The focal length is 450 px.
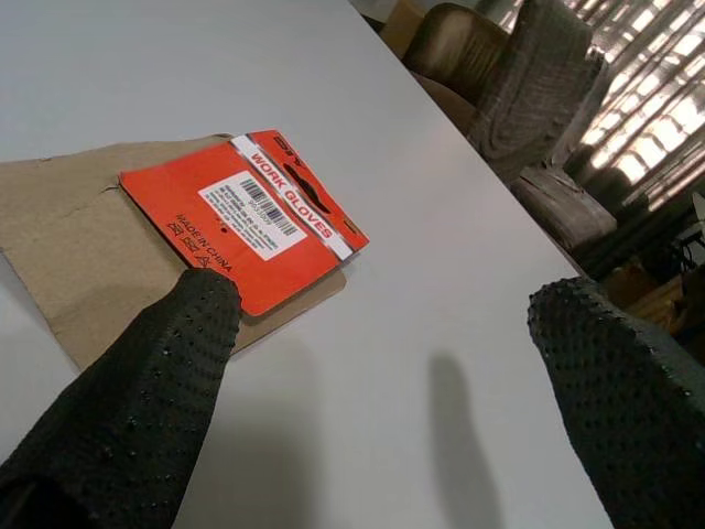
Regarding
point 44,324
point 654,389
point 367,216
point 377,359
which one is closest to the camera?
point 654,389

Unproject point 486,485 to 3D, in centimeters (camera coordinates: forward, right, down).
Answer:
(12.8, 3.8, 6.4)

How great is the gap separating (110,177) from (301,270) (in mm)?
64

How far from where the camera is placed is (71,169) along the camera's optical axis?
0.13 metres

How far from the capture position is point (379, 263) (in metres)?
0.18

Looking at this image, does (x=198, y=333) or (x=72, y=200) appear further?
(x=72, y=200)

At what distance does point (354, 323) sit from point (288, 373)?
0.03 metres

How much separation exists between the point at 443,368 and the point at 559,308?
2.57 inches

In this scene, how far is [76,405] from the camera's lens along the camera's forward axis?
0.192 feet

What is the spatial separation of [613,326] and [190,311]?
7.1cm

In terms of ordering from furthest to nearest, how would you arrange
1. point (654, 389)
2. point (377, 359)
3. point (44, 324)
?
point (377, 359) → point (44, 324) → point (654, 389)

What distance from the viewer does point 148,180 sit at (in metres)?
0.14

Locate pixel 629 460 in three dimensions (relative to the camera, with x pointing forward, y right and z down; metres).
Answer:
(0.067, 0.041, 0.030)

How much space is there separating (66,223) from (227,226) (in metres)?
0.04

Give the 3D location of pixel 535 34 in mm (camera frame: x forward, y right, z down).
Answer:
(851, 349, -437)

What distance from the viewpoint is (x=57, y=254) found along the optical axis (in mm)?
110

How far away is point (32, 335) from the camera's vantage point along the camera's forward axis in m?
0.10

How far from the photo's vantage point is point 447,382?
14.9 cm

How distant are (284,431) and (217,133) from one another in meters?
0.12

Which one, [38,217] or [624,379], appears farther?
[38,217]

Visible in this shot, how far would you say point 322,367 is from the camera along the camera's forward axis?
12.9cm

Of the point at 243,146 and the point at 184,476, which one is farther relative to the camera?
the point at 243,146

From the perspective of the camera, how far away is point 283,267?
0.14m
